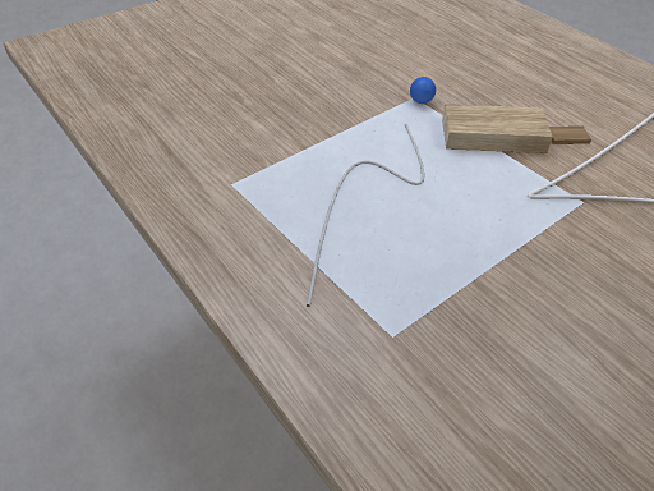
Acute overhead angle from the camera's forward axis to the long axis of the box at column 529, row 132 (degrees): 88 degrees
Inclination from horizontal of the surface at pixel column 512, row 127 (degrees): 0 degrees
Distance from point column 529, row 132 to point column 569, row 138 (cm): 7 centimetres
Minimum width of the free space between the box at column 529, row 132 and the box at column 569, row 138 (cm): 1 centimetre
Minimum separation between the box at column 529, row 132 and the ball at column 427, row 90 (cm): 4 centimetres
